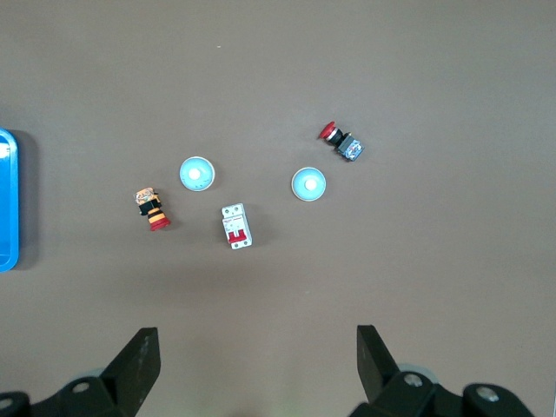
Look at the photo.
Is point (75, 70) or is point (506, 372) the farther one from the camera?
point (506, 372)

Given 60 inches, is point (194, 332) nearer the camera than that? (Y/N)
Y

What's the camera depth reading for point (372, 76) (inches)?
24.6

is the camera less than 14 inches away from point (200, 186)
(Y/N)
N

From the camera, how far is point (155, 52) (inches)?
23.9

